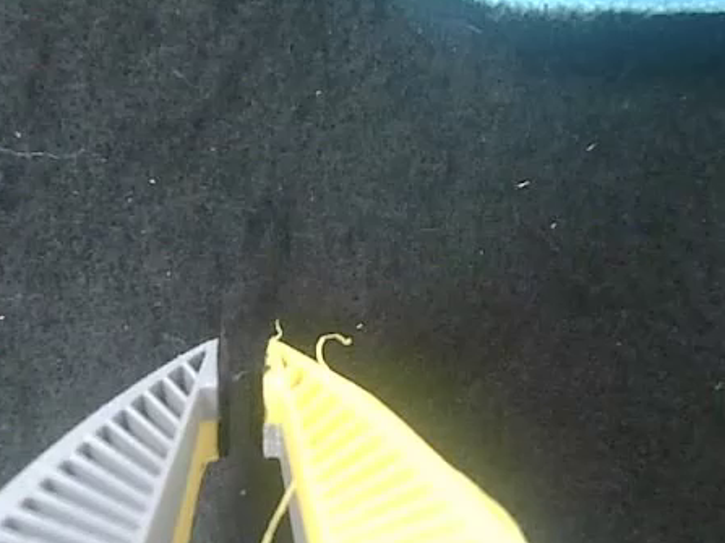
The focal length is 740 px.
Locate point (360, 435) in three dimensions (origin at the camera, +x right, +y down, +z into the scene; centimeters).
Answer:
(0.0, 2.5, 11.2)

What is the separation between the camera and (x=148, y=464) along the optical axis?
10.3 centimetres

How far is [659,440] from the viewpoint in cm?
15.1

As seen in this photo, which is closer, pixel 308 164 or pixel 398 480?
pixel 398 480

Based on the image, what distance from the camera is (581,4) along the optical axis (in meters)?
0.154

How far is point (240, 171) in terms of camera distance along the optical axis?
159 millimetres

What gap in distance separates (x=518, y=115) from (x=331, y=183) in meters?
0.041

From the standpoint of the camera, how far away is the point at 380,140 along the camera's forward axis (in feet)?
0.519

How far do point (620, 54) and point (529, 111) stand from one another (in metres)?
0.022

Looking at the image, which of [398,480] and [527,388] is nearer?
[398,480]

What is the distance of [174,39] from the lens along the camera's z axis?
16.3cm

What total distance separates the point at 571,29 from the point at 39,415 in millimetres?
139

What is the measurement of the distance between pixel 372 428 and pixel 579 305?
0.200 feet

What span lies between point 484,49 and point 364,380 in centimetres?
7.4

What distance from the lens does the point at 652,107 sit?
0.515ft

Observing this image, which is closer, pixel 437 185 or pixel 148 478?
pixel 148 478

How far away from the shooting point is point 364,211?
157 millimetres

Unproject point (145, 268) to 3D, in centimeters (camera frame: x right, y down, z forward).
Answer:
(-4.7, -0.1, 15.7)

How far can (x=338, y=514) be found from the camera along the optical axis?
0.314 ft

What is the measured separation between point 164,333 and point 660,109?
113 mm

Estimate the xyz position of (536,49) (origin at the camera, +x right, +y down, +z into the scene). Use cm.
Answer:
(3.6, -4.7, 15.8)
